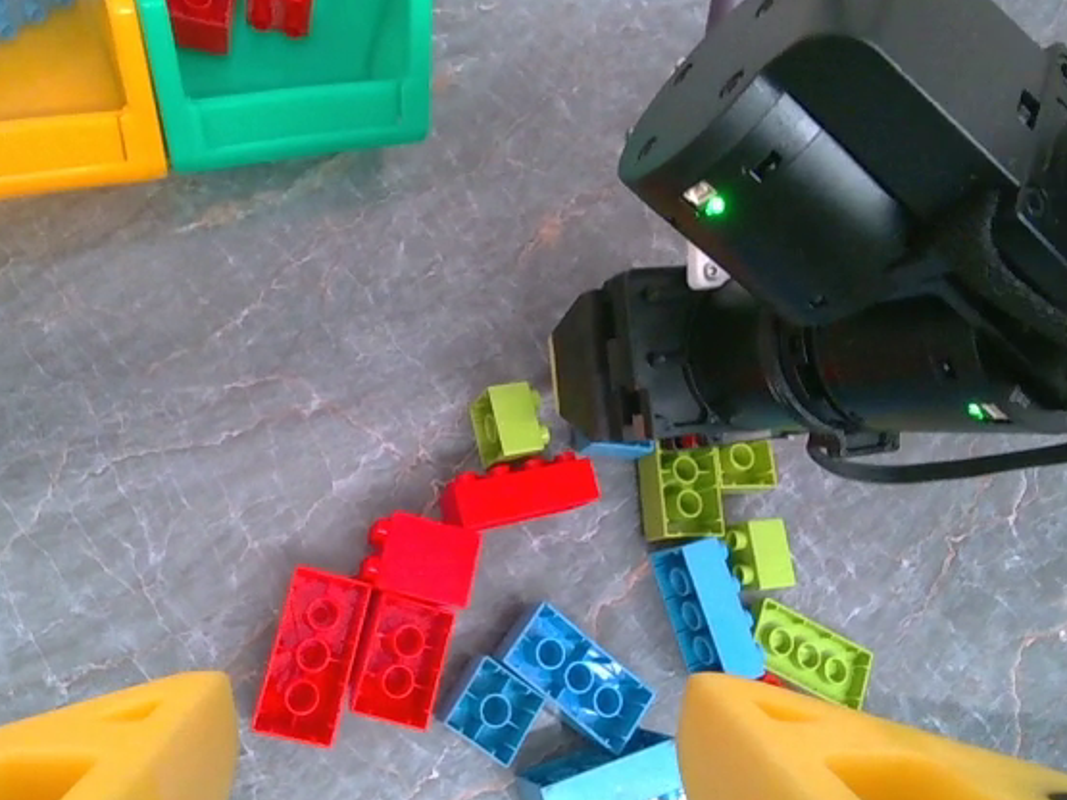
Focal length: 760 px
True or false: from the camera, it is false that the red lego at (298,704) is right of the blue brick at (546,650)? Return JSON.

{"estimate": "true"}

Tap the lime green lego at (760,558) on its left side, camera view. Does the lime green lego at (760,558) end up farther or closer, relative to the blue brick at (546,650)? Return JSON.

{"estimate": "farther"}

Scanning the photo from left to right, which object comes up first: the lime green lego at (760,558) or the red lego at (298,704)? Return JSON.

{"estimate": "the red lego"}

